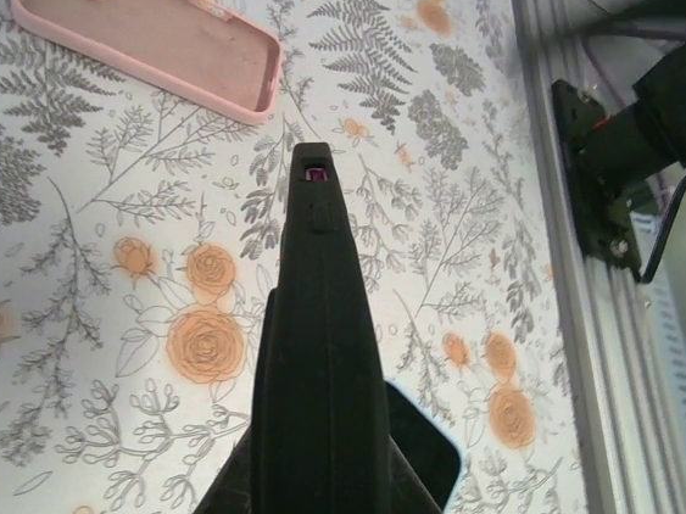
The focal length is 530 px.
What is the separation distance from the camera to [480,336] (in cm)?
35.8

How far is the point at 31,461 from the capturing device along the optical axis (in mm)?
199

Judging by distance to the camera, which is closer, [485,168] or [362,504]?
[362,504]

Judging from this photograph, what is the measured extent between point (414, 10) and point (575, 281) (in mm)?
275

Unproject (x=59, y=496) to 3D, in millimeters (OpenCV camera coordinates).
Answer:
(-112, 95, 199)

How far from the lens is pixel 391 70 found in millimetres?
426

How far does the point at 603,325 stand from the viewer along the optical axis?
16.92 inches

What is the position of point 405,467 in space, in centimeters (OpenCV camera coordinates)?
(0.8, 2.9, 7.3)

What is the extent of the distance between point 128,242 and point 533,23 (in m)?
0.521

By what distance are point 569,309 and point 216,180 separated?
0.956 ft

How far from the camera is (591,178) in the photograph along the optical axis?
493mm

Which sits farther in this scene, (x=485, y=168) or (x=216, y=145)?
(x=485, y=168)

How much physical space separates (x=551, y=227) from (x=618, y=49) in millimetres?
372

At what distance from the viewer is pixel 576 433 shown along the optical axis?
0.372 metres

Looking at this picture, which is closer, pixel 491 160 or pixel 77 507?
pixel 77 507

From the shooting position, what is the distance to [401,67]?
0.434 meters

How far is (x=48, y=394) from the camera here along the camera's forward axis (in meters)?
0.211

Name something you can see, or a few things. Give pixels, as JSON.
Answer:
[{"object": "phone", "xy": [424, 447]}]
